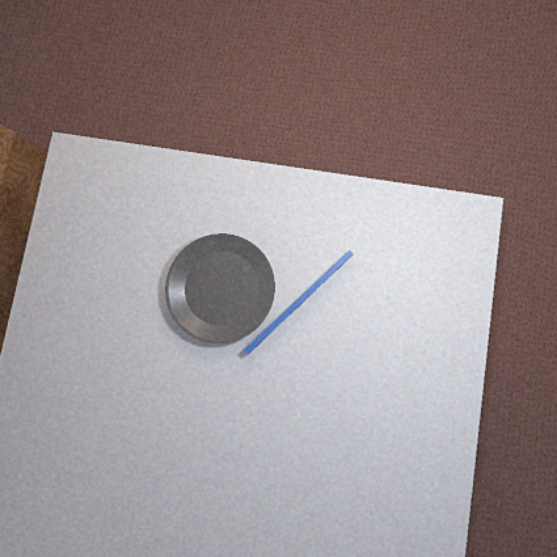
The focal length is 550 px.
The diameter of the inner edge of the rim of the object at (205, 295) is 19.7 centimeters.
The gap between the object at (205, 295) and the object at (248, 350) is 1.2 centimeters.
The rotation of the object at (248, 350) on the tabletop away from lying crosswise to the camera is 43 degrees.
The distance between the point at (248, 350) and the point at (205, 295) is 13.1 centimeters.
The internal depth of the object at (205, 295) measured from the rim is 1.5 centimeters.
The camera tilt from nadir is 7 degrees.
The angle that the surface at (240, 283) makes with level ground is 0 degrees.
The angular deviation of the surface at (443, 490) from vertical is 90 degrees.
